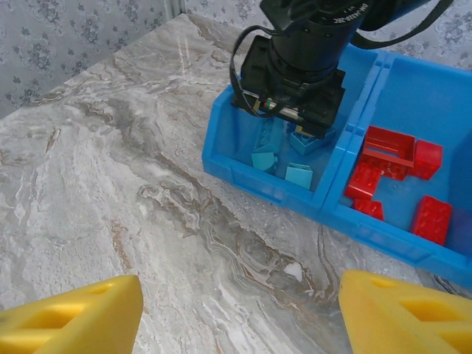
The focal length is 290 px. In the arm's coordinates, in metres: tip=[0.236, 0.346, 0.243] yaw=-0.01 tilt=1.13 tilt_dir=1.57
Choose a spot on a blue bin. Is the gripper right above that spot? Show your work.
Blue bin: at (420, 99)
Spot straight below the gripper: below the image
Error right in the image ≈ 0.248 m
Error up in the image ≈ 0.291 m
Image right, in the arm's axes = (cos(yaw), sin(yaw)) = (cos(-0.01), sin(-0.01)) = (1.000, -0.010)
Image up, in the arm's axes = (-sin(yaw), cos(yaw)) = (0.010, 1.000)
Move = error right × image right + error up × image up = 0.248 × (1.000, -0.010) + 0.291 × (0.010, 1.000) = (0.251, 0.289) m
Goal = tip + move = (0.236, 0.346) + (0.251, 0.289) = (0.487, 0.635) m
Distance to move = √(0.251² + 0.289²) = 0.383 m
Lined up (within 0.02 m)? 0.383 ≥ 0.02, so no
